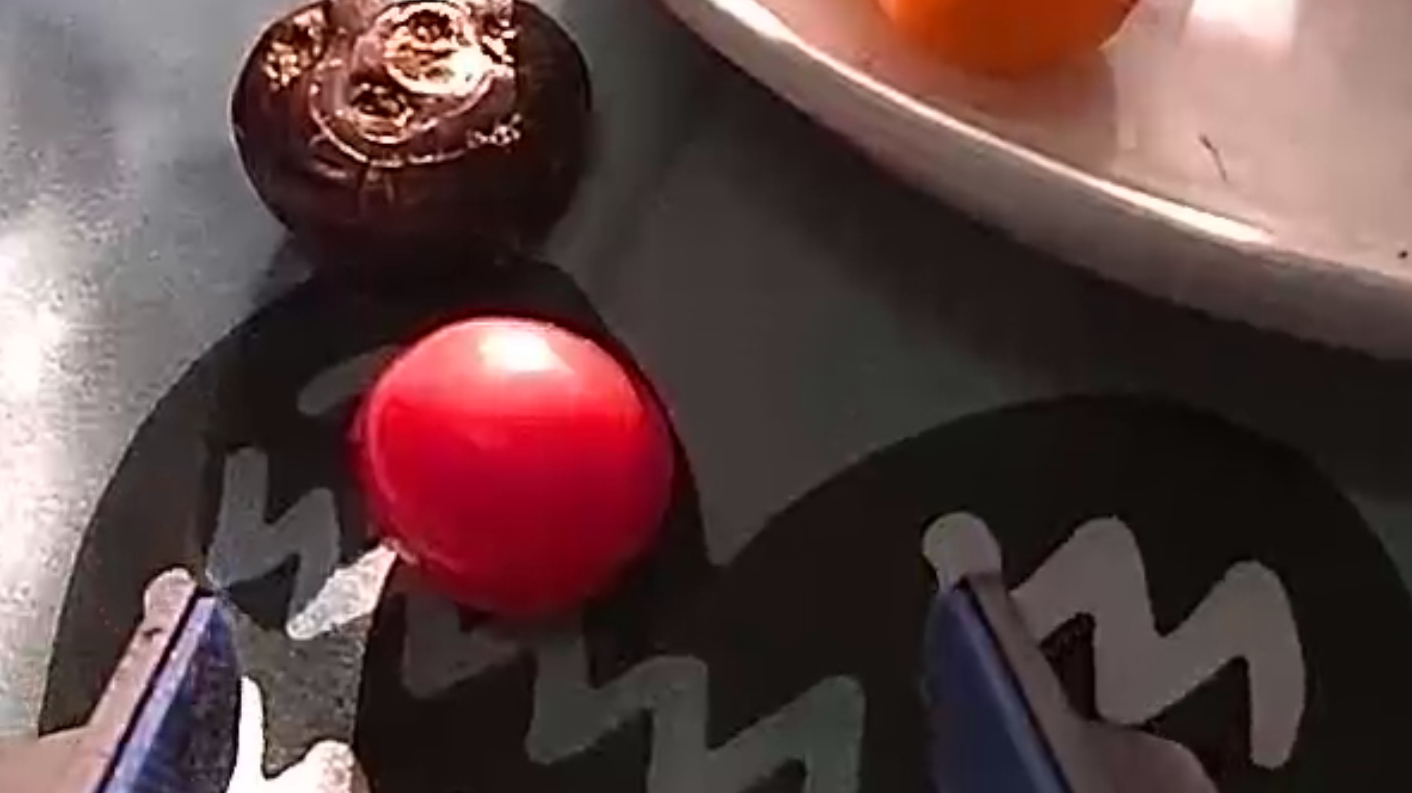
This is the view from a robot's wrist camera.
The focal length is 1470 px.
Q: Does the small round red tomato located at column 524, row 464 exceed the width that fits between gripper fingers opened to 4.7 cm? Reply YES or NO.
A: NO
Q: To get to the dark brown wrinkled fruit located at column 409, row 123, what vertical direction in the photo does the small round red tomato located at column 524, row 464 need to move in?
A: up
Q: Would the dark brown wrinkled fruit located at column 409, row 123 have to shift to the right or to the left to be centred horizontally in the shot?
A: right
